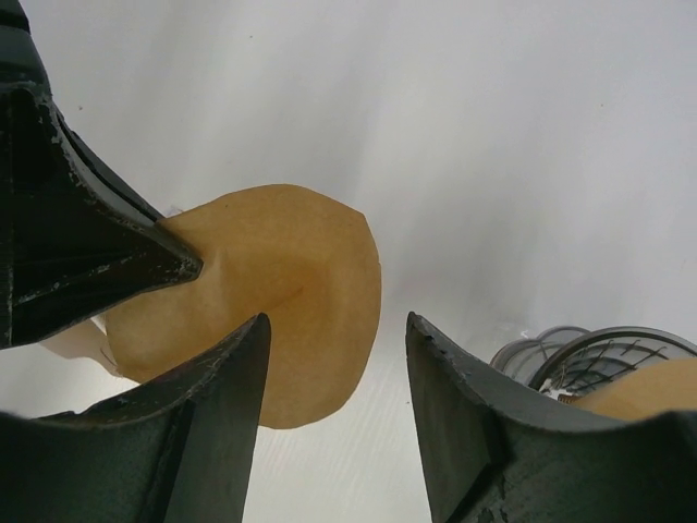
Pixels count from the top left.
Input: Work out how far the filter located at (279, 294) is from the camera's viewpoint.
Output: ~0.179 meters
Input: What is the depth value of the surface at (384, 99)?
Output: ~0.428 meters
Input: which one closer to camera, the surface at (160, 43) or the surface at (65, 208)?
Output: the surface at (65, 208)
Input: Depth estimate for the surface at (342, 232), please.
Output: ~0.171 meters
